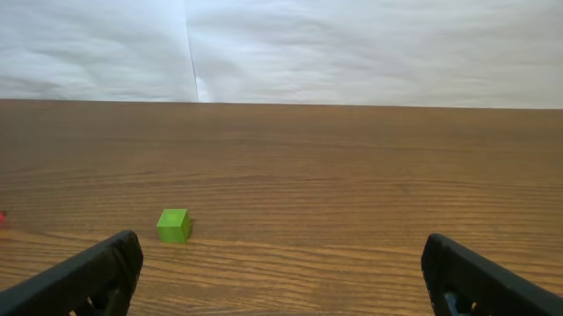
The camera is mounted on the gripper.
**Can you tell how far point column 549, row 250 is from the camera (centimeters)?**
30.3 cm.

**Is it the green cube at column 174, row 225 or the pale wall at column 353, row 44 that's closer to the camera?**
The green cube.

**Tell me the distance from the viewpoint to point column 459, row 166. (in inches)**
17.1 in.

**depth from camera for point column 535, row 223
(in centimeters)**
33.6 cm.

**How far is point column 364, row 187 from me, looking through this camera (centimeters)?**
39.6 cm.

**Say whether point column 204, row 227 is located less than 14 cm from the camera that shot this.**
No.

